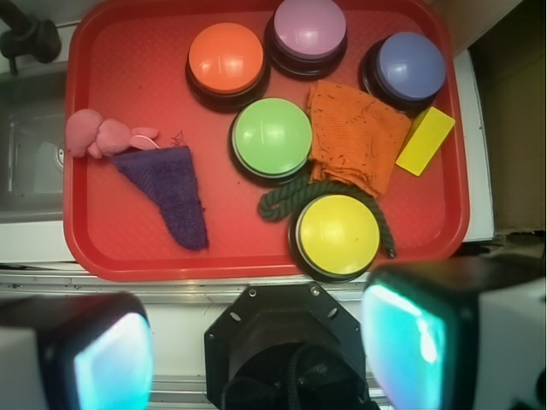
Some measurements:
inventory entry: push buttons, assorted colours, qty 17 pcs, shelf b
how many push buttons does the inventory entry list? 17 pcs
Estimate the distance from the camera to the dark purple knitted cloth @ (168, 192). In m, please. Return JSON. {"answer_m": 0.28}
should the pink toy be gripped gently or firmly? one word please gently
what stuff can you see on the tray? there are five round buttons, two cloths, a dark green rope, a yellow block and a pink toy.
Quick check: how far is the yellow block @ (426, 141) from the orange cloth @ (352, 145) in m? Return JSON. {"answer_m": 0.09}
The yellow block @ (426, 141) is how far from the camera in m? Return JSON. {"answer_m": 0.29}
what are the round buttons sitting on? the round buttons are sitting on a red tray.
